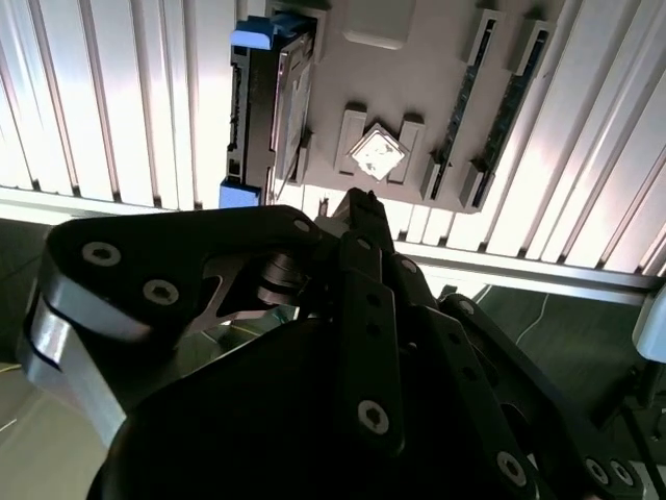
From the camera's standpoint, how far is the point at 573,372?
1.66 m

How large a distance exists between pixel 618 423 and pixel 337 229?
217.1 cm

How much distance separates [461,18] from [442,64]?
0.03 meters

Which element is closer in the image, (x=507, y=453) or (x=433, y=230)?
(x=507, y=453)

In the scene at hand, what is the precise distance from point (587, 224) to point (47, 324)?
427 millimetres

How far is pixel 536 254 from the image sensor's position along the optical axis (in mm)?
404

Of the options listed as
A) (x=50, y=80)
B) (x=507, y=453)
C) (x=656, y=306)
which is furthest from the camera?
(x=656, y=306)

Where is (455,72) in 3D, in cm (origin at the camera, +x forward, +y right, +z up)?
(31.2, 9.4, 13.4)

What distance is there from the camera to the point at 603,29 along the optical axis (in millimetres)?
299

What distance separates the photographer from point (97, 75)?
33.7 centimetres

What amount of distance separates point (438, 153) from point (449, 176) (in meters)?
0.02

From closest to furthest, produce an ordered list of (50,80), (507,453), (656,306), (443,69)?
(507,453), (443,69), (50,80), (656,306)

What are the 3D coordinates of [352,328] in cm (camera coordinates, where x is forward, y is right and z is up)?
(8.5, 0.4, -1.7)

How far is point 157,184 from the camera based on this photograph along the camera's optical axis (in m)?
0.39

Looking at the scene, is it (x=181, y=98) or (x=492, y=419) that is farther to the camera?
(x=181, y=98)

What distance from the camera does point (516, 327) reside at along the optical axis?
1.55 meters

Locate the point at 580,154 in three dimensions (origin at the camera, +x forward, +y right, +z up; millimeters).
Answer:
(349, 213, 80)

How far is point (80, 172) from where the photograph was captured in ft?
1.26

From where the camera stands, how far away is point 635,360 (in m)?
1.60

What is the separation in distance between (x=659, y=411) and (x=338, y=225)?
6.712 ft

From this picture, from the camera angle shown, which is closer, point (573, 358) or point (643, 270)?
point (643, 270)

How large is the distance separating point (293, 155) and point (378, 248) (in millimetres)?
184

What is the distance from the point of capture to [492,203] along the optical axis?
1.245 feet
